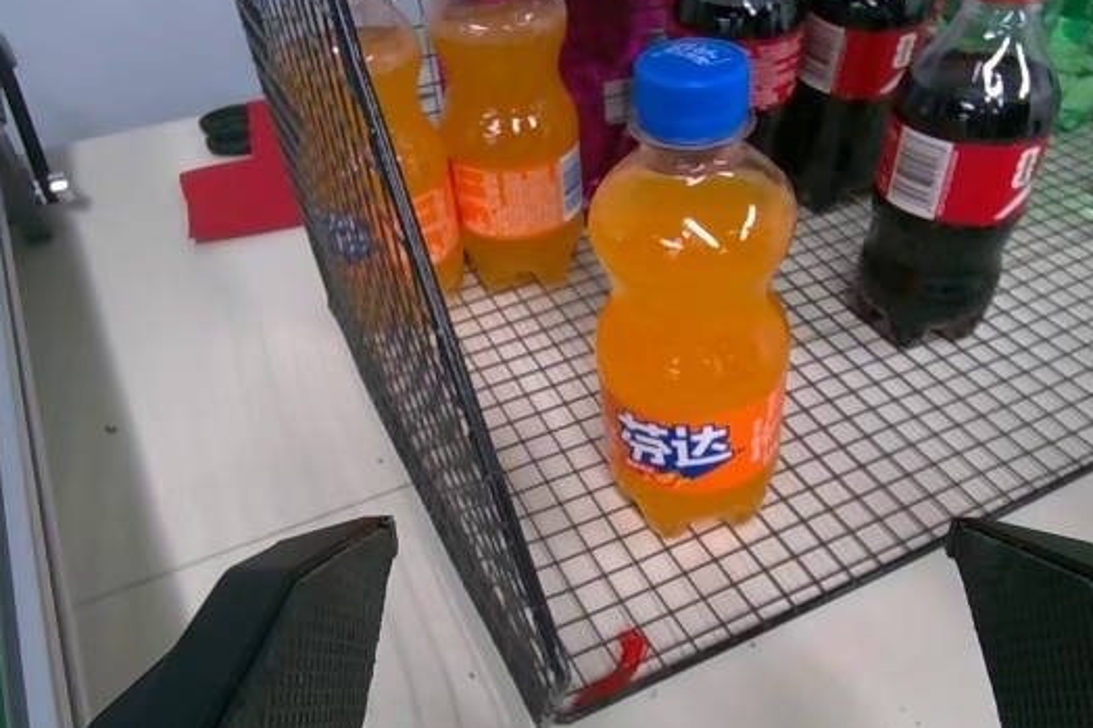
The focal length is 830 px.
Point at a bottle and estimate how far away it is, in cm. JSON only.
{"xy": [691, 222], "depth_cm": 22.5}
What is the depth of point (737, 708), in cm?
26.6
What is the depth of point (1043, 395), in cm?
35.7
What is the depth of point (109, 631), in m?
0.27
